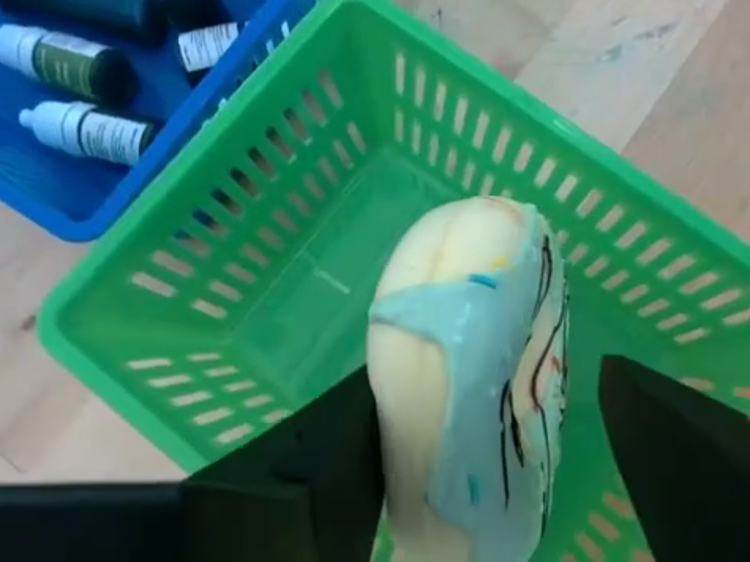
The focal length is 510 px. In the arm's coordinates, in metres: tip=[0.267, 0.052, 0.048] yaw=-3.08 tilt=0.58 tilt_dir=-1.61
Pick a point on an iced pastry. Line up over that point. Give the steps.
Iced pastry: at (469, 365)
Spot straight below the gripper: (496, 372)
Gap right in the picture: about -0.009 m
Gap up in the picture: about 0.000 m
Picture right, in the arm's axes = (cos(yaw), sin(yaw)) = (cos(-3.08), sin(-3.08)) = (-0.998, -0.062)
Picture up, in the arm's axes = (-sin(yaw), cos(yaw)) = (0.062, -0.998)
Move = gap right * picture right + gap up * picture up = -0.009 * (-0.998, -0.062) + 0.000 * (0.062, -0.998) = (0.009, 0.001) m
New position = tip + move = (0.267, 0.052) + (0.009, 0.001) = (0.276, 0.053) m
Length of the move = sqrt(0.009^2 + 0.001^2) = 0.009 m
Lined up before moving (within 0.02 m)? 0.009 < 0.02, so yes
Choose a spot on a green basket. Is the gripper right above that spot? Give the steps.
Green basket: at (223, 310)
Spot straight below the gripper: (496, 372)
Gap right in the picture: about -0.078 m
Gap up in the picture: about 0.022 m
Picture right, in the arm's axes = (cos(yaw), sin(yaw)) = (cos(-3.08), sin(-3.08)) = (-0.998, -0.062)
Picture up, in the arm's axes = (-sin(yaw), cos(yaw)) = (0.062, -0.998)
Move = gap right * picture right + gap up * picture up = -0.078 * (-0.998, -0.062) + 0.022 * (0.062, -0.998) = (0.079, -0.017) m
New position = tip + move = (0.267, 0.052) + (0.079, -0.017) = (0.346, 0.035) m
Length of the move = sqrt(0.079^2 + (-0.017)^2) = 0.081 m
Lined up (within 0.02 m)? 0.081 >= 0.02, so no
